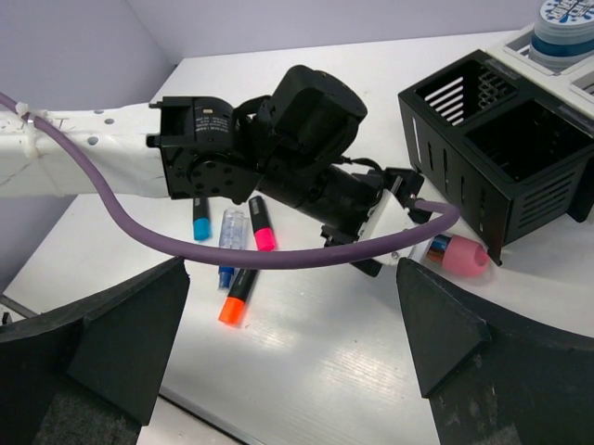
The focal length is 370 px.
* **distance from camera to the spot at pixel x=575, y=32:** 33.8 cm
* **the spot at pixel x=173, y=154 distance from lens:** 26.5 cm
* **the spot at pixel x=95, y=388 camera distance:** 8.5 cm
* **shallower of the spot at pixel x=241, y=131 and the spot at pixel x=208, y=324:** the spot at pixel x=241, y=131
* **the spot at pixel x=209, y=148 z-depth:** 26.7 cm
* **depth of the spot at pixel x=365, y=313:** 42.8 cm
